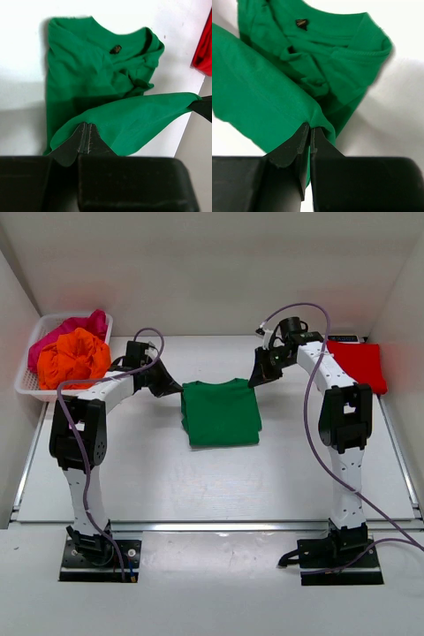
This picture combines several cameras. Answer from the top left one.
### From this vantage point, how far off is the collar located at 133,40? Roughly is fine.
29 cm

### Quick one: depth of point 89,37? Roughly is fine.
22 cm

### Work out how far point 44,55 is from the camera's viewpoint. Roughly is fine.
19 cm

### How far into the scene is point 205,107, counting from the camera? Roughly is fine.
30 cm

